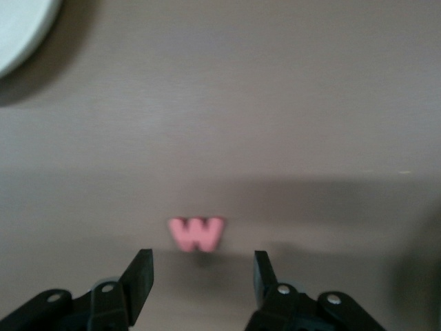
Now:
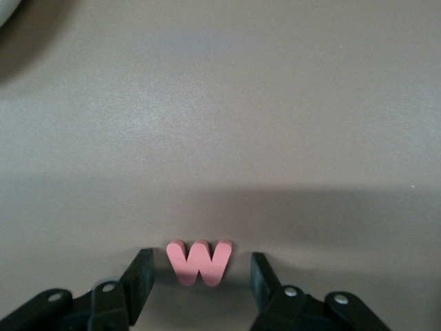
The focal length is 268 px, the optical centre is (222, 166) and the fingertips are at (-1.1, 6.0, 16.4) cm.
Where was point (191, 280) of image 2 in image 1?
[190, 247]
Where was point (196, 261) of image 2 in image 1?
[193, 233]
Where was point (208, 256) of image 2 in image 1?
[204, 228]
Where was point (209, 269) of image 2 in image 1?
[204, 238]
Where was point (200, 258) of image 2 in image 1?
[197, 231]
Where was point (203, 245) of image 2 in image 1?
[200, 220]
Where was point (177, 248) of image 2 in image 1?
[176, 222]
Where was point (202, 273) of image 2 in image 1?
[198, 242]
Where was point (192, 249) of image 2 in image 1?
[190, 223]
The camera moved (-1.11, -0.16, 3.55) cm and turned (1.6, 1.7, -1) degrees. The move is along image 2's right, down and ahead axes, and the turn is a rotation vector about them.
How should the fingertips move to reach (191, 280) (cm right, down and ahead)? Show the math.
Same point in image 1: (190, 247)
Lens distortion: small
Corrected for the turn = (190, 247) rotated by (-1.6, -1.7, 1) degrees = (180, 255)
Disparity in y = 255 − 280 = -25 px
Pixels from centre = 255 − 166 = 89 px
Depth = (focal length × move down − pixels from centre × move ahead) / disparity = (268 × (-0.16) − 89 × 3.55) / (-25) = (-42.88 − 315.95) / (-25) = -358.83 / (-25) = 14.4 cm
Right of the camera = (x − centre x) × depth / focal length = (191 − 222) × 14.4 / 268 = -1.7 cm
Down from the camera = (y − centre y) × depth / focal length = (280 − 166) × 14.4 / 268 = 6.1 cm
Offset = (right, down, depth) − fingertips = (-1.7, 6.1, 14.4) − (-1.1, 6.0, 16.4) = (-0.6, 0.1, -2.0) cm
Would closing now pinch that exact spot? yes
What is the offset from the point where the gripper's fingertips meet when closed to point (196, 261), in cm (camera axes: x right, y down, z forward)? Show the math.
Same point in image 1: (193, 233)
Lens distortion: small
Corrected for the turn = (193, 233) rotated by (-1.6, -1.7, 1) degrees = (183, 241)
Disparity in y = 241 − 261 = -20 px
Pixels from centre = 241 − 166 = 75 px
Depth = (focal length × move down − pixels from centre × move ahead) / disparity = (268 × (-0.16) − 75 × 3.55) / (-20) = (-42.88 − 266.25) / (-20) = -309.13 / (-20) = 15.5 cm
Right of the camera = (x − centre x) × depth / focal length = (196 − 222) × 15.5 / 268 = -1.5 cm
Down from the camera = (y − centre y) × depth / focal length = (261 − 166) × 15.5 / 268 = 5.5 cm
Offset = (right, down, depth) − fingertips = (-1.5, 5.5, 15.5) − (-1.1, 6.0, 16.4) = (-0.4, -0.5, -0.9) cm
Would closing now pinch that exact spot? yes
